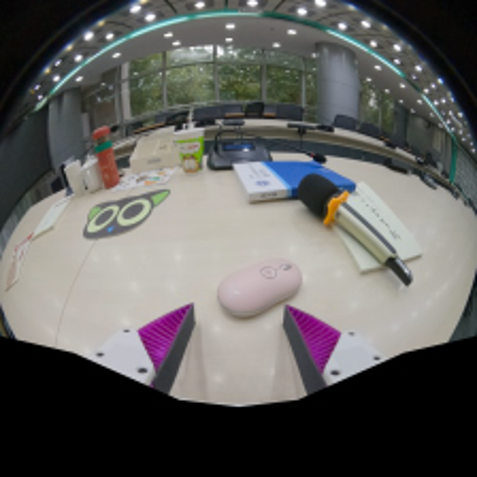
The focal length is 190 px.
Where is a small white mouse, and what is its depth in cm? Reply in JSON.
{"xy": [252, 290], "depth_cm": 19.0}
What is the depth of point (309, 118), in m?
4.18
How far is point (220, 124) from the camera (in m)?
1.44
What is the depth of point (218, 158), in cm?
54.0
